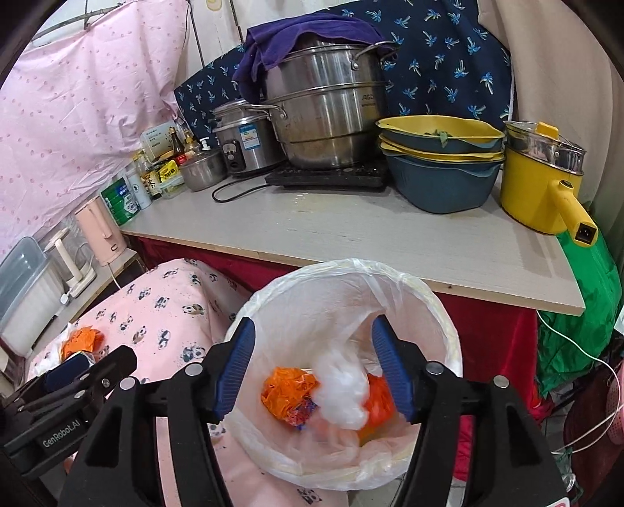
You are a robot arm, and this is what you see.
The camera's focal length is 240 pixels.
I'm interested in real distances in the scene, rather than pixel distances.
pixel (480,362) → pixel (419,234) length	35.3cm.
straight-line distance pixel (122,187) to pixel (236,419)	104.3cm.
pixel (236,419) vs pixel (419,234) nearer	Pixel (236,419).
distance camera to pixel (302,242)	36.9cm.
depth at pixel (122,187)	75.3cm.
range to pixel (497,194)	38.6cm.
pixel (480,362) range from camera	41.1cm.
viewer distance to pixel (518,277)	22.2cm.
